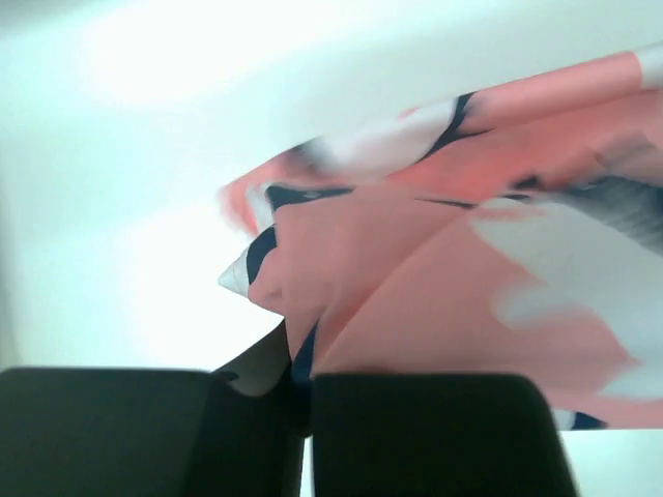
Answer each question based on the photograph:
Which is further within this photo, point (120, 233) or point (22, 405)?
point (120, 233)

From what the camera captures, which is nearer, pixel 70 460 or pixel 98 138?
pixel 70 460

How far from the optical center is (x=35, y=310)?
39.3 centimetres

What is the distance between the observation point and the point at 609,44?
0.40 meters

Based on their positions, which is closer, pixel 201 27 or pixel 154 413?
pixel 154 413

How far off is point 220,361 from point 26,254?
0.22 metres

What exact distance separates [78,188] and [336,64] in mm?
285

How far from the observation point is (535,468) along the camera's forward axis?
29 mm

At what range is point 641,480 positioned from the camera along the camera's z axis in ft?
1.24

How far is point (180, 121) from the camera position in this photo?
1.322ft

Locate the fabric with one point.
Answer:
[445, 269]

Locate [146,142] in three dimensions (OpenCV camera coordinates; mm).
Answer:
(-184, -109, 402)

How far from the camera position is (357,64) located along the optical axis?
1.328ft

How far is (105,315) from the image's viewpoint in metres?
0.39

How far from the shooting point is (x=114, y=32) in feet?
1.34

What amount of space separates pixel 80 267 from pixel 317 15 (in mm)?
345

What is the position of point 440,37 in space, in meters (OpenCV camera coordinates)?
(0.110, -0.216, 0.406)

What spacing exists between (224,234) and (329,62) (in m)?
0.20
